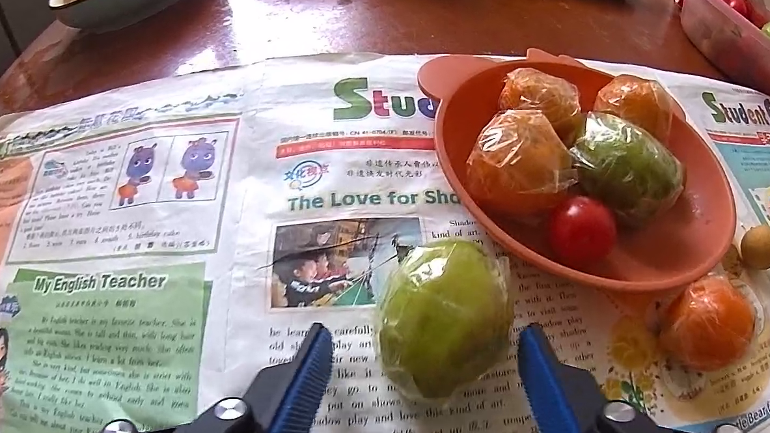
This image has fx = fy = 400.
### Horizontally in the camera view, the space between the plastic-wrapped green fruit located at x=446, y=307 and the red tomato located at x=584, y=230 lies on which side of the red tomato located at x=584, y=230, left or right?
left

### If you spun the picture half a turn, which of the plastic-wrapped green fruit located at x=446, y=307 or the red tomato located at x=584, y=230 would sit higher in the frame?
the plastic-wrapped green fruit

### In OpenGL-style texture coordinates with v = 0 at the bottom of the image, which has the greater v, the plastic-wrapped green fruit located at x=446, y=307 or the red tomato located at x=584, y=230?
the red tomato

